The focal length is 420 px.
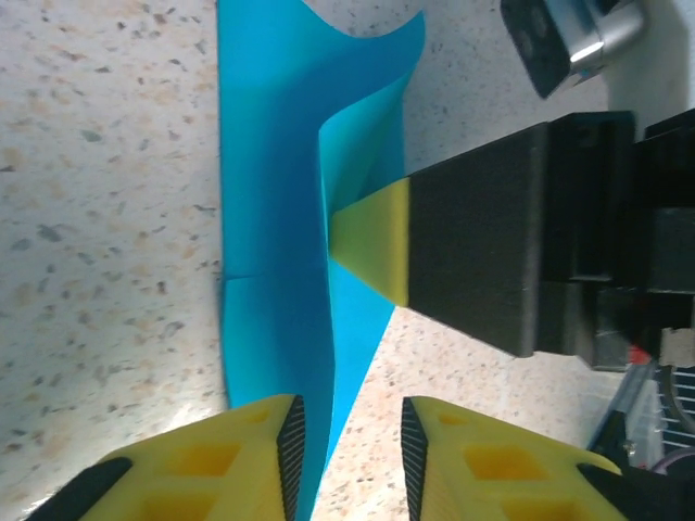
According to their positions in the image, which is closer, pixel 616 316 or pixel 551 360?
pixel 616 316

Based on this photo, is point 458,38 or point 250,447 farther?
point 458,38

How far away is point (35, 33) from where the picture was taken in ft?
0.320

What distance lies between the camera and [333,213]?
0.520ft

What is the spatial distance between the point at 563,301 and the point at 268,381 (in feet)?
0.297

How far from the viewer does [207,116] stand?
128mm

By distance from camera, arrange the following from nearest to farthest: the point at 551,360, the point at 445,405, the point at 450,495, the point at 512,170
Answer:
the point at 450,495
the point at 445,405
the point at 512,170
the point at 551,360

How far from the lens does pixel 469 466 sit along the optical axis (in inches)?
2.85

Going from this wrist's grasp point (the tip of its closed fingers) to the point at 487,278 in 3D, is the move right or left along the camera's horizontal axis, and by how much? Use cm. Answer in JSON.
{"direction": "right", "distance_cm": 3.4}

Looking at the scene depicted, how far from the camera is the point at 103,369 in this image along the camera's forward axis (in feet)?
0.346

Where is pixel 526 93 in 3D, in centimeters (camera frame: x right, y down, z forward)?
(12.9, -12.0, 30.4)

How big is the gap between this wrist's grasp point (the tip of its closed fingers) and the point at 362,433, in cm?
8.6

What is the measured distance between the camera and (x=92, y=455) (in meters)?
0.103

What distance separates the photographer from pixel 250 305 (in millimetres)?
134

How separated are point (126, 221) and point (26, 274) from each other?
0.025 m

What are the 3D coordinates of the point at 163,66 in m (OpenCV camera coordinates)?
(-0.052, -0.055, 0.118)

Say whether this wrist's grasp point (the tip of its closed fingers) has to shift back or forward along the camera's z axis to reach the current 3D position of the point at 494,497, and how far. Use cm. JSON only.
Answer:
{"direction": "back", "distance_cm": 3.6}

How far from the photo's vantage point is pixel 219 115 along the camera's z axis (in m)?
0.131

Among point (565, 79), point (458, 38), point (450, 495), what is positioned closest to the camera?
point (450, 495)

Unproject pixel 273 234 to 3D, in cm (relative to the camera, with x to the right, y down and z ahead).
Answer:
(-2.5, -0.8, 14.1)

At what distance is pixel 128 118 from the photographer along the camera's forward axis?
0.111 m

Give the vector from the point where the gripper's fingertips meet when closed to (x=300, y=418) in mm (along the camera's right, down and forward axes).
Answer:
(-11, -1, -5)

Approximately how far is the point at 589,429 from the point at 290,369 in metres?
0.363

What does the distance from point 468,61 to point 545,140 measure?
0.547 feet

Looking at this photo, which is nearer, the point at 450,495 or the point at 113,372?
the point at 450,495

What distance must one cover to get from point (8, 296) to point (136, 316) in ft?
0.091

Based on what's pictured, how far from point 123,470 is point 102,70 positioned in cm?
9.7
